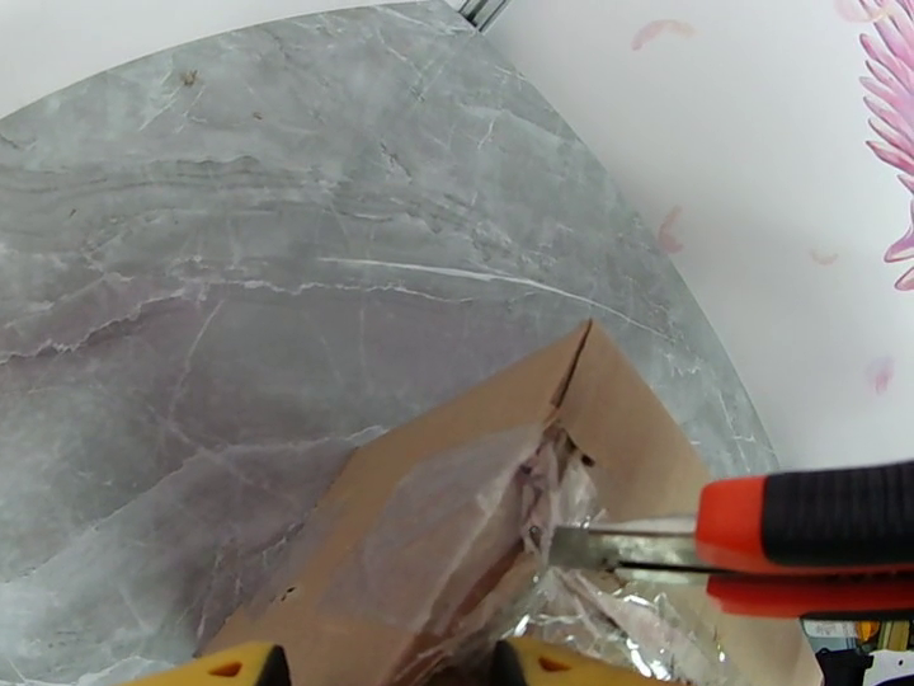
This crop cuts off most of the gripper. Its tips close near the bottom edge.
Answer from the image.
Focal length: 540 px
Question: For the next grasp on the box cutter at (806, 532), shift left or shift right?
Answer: Right

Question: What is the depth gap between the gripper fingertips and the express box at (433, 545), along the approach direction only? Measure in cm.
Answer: 2.2 centimetres

